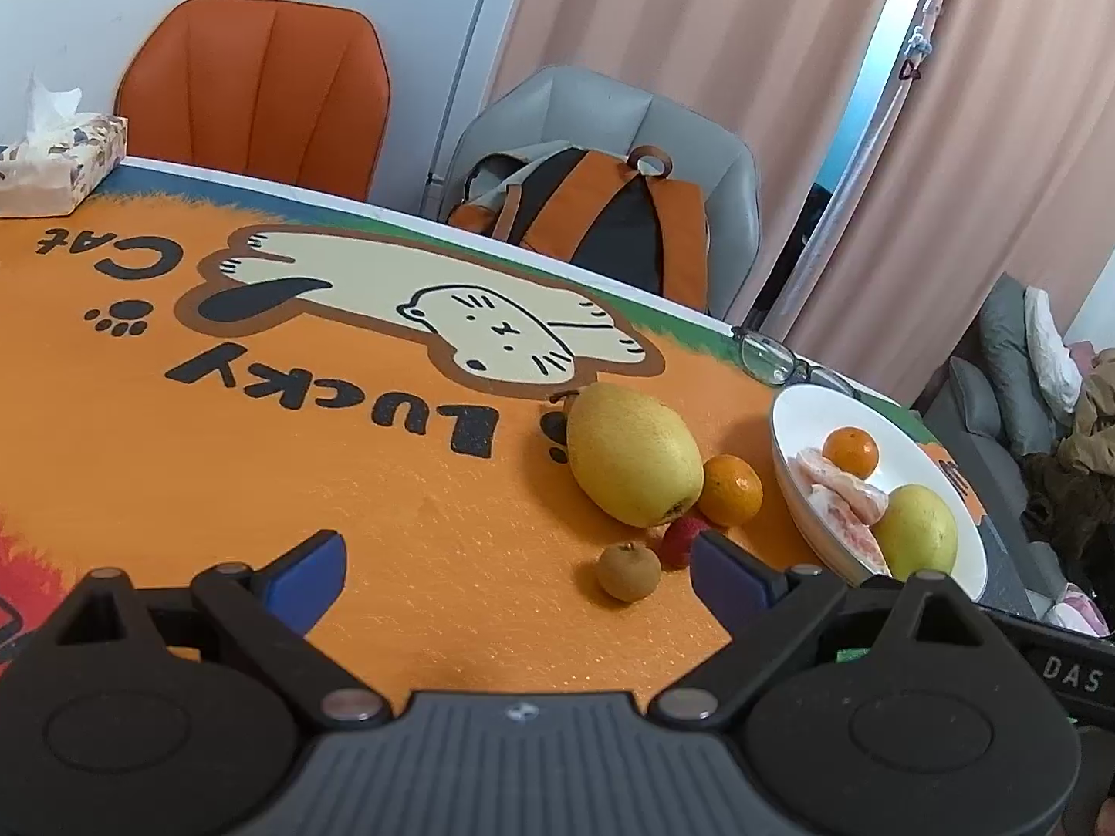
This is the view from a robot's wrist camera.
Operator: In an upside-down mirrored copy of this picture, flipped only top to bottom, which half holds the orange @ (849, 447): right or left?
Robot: Right
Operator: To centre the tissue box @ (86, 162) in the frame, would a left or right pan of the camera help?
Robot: Left
